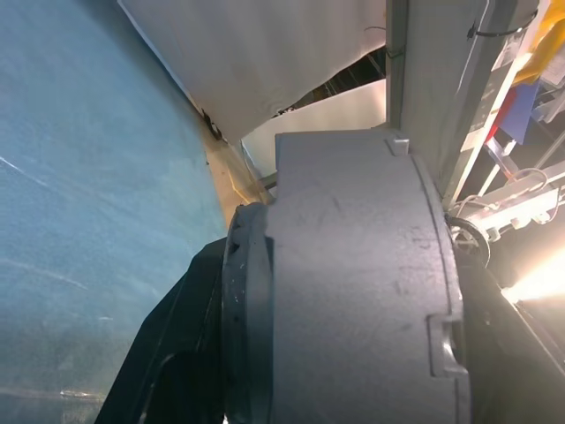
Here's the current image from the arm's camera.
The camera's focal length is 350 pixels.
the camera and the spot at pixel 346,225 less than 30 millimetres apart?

No

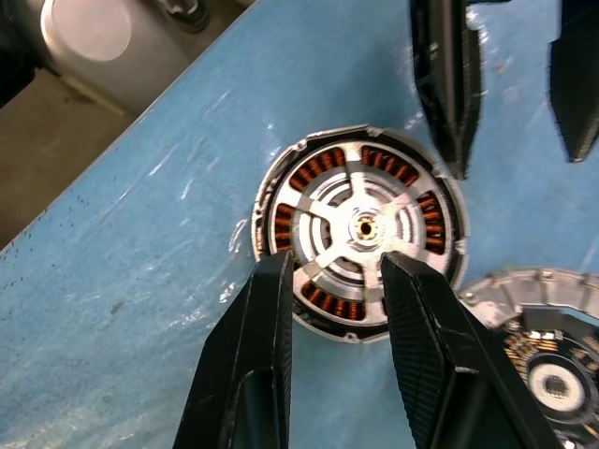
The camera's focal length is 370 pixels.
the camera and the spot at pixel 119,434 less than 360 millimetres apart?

Yes

